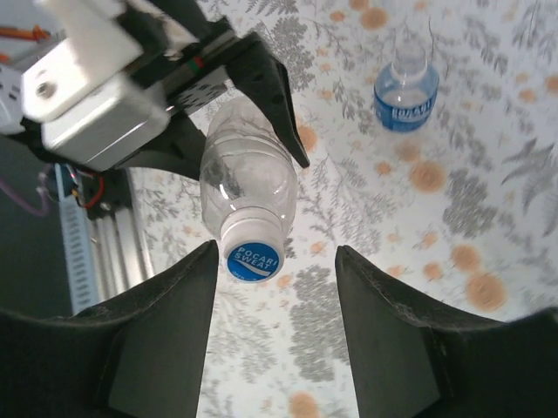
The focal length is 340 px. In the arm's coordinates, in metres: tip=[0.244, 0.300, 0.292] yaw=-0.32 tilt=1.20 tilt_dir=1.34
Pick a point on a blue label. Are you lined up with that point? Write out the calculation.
Blue label: pixel (253, 261)
Spot straight below the gripper: (282, 256)
Gap right in the picture ≈ -0.014 m
Gap up in the picture ≈ -0.002 m
Picture right, in the arm's axes = (cos(yaw), sin(yaw)) = (cos(-0.32), sin(-0.32)) = (0.949, -0.315)
Picture up, in the arm's axes = (-sin(yaw), cos(yaw)) = (0.315, 0.949)
Move = gap right × picture right + gap up × picture up = -0.014 × (0.949, -0.315) + (-0.002) × (0.315, 0.949) = (-0.014, 0.003) m
Goal = tip + move = (0.244, 0.300) + (-0.014, 0.003) = (0.230, 0.303) m
Distance to move = √((-0.014)² + 0.003²) = 0.014 m
Lined up (within 0.02 m)? 0.014 < 0.02, so yes
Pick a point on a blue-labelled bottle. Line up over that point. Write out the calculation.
Blue-labelled bottle: pixel (405, 86)
Spot straight below the gripper: (282, 256)
Gap right in the picture ≈ 0.089 m
Gap up in the picture ≈ 0.183 m
Picture right, in the arm's axes = (cos(yaw), sin(yaw)) = (cos(-0.32), sin(-0.32)) = (0.949, -0.315)
Picture up, in the arm's axes = (-sin(yaw), cos(yaw)) = (0.315, 0.949)
Move = gap right × picture right + gap up × picture up = 0.089 × (0.949, -0.315) + 0.183 × (0.315, 0.949) = (0.142, 0.146) m
Goal = tip + move = (0.244, 0.300) + (0.142, 0.146) = (0.386, 0.446) m
Distance to move = √(0.142² + 0.146²) = 0.204 m
Already lined up (within 0.02 m)? 0.204 ≥ 0.02, so no
